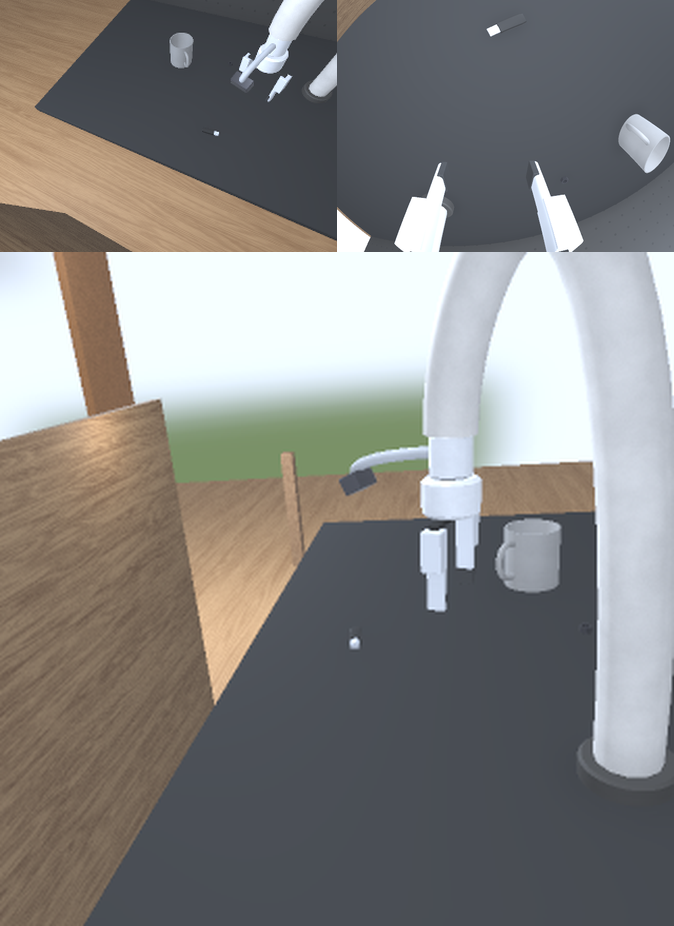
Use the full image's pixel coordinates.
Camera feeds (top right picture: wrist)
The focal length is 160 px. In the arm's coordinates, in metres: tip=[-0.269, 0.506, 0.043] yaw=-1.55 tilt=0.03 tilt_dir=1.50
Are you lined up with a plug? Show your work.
Plug: at (507, 24)
Spot straight below the gripper: (489, 127)
Error right in the image ≈ 0.026 m
Error up in the image ≈ 0.156 m
Image right, in the arm's axes = (cos(yaw), sin(yaw)) = (cos(-1.55), sin(-1.55)) = (0.021, -1.000)
Image up, in the arm's axes = (-sin(yaw), cos(yaw)) = (1.000, 0.021)
Move = error right × image right + error up × image up = 0.026 × (0.021, -1.000) + 0.156 × (1.000, 0.021) = (0.157, -0.023) m
Goal = tip + move = (-0.269, 0.506) + (0.157, -0.023) = (-0.112, 0.483) m
Distance to move = √(0.157² + (-0.023)²) = 0.159 m
Lined up (within 0.02 m)? 0.159 ≥ 0.02, so no
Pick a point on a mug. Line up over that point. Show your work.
Mug: at (642, 148)
Spot straight below the gripper: (489, 127)
Error right in the image ≈ 0.285 m
Error up in the image ≈ -0.008 m
Image right, in the arm's axes = (cos(yaw), sin(yaw)) = (cos(-1.55), sin(-1.55)) = (0.021, -1.000)
Image up, in the arm's axes = (-sin(yaw), cos(yaw)) = (1.000, 0.021)
Move = error right × image right + error up × image up = 0.285 × (0.021, -1.000) + (-0.008) × (1.000, 0.021) = (-0.002, -0.285) m
Goal = tip + move = (-0.269, 0.506) + (-0.002, -0.285) = (-0.271, 0.221) m
Distance to move = √((-0.002)² + (-0.285)²) = 0.285 m
Already lined up (within 0.02 m)? 0.285 ≥ 0.02, so no
